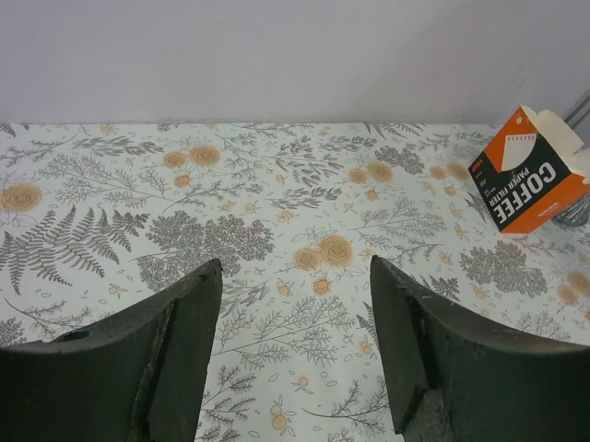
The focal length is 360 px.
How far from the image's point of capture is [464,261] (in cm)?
48.6

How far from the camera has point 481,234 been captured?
52.6cm

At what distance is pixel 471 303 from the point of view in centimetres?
45.0

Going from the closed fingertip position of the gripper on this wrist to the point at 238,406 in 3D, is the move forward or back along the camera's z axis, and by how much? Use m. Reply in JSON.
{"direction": "forward", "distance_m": 0.177}

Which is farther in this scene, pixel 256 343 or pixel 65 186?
pixel 65 186

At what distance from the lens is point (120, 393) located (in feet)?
0.21

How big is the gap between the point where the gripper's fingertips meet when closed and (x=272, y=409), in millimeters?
238

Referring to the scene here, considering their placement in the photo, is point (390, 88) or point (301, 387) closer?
point (301, 387)

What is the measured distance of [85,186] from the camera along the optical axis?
425 millimetres

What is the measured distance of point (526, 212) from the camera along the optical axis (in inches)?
19.52

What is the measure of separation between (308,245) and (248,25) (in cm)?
28.1

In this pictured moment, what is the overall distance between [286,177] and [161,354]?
17.02 inches

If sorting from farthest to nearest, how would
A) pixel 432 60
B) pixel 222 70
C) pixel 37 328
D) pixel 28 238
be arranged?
pixel 432 60 → pixel 222 70 → pixel 28 238 → pixel 37 328

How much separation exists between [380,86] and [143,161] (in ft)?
1.23

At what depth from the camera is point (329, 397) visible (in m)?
0.35

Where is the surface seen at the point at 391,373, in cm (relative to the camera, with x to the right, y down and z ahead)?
(2.9, 4.9, 11.6)

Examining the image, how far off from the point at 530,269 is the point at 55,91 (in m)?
0.67

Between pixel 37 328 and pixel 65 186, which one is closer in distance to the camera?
pixel 37 328

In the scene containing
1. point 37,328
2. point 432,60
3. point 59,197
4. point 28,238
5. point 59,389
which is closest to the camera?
point 59,389

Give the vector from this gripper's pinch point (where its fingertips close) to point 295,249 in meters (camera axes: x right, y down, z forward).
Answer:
(-0.004, 0.013, 0.290)

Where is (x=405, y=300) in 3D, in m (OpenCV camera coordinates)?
(0.029, 0.022, 0.100)

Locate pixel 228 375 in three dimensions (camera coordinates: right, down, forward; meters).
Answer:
(-0.068, 0.145, 0.339)

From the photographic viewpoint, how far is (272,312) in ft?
1.26

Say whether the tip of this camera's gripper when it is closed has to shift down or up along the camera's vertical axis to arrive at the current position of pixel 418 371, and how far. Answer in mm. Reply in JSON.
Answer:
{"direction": "down", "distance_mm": 18}

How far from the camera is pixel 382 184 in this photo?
54.0 cm

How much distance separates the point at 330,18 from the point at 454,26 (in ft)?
0.65

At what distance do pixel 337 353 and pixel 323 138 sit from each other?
1.096ft
